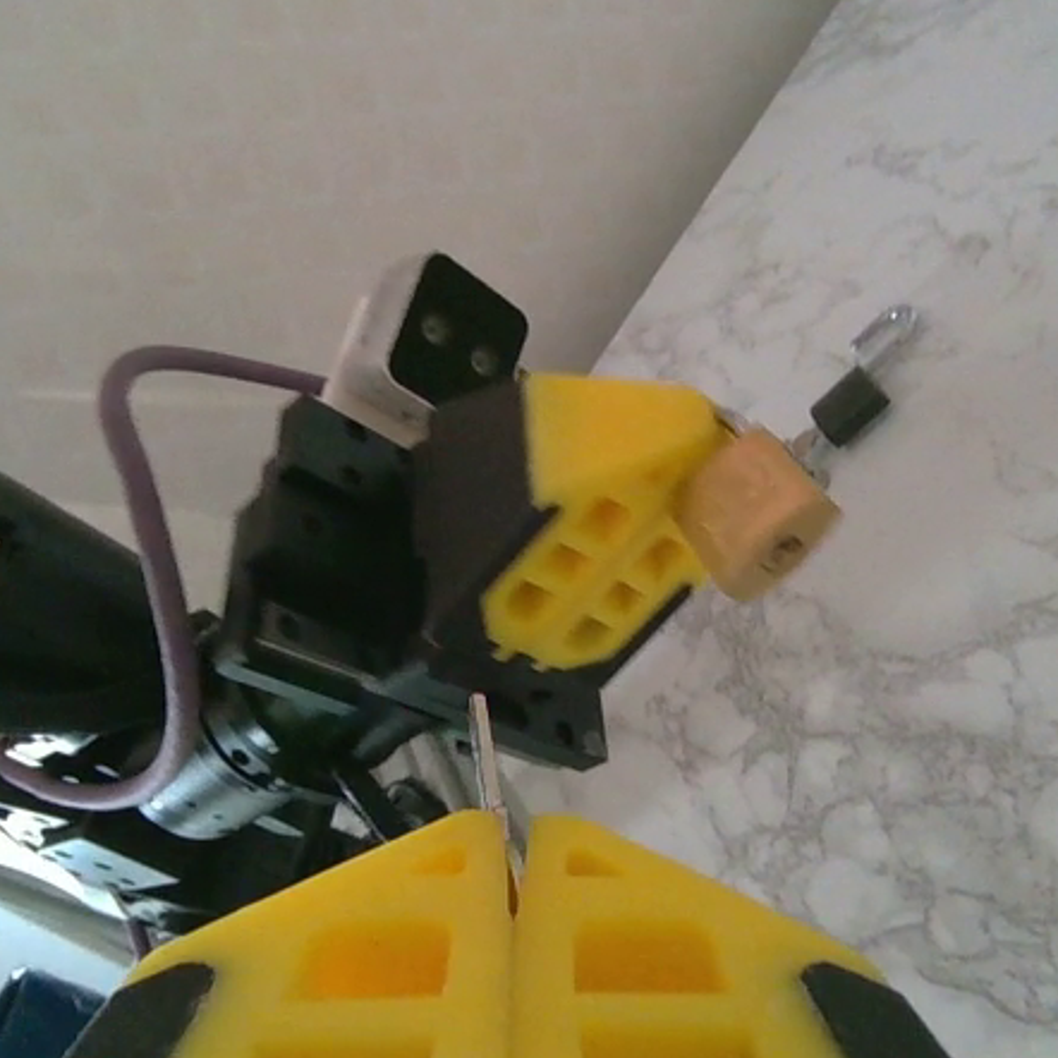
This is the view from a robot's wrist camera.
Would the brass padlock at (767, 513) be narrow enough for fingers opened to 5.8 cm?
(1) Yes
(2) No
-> 1
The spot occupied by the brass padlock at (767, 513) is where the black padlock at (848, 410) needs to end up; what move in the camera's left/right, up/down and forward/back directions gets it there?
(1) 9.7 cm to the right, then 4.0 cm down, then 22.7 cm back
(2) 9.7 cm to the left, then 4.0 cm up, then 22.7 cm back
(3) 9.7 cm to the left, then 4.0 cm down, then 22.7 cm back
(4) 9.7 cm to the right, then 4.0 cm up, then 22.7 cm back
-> 3
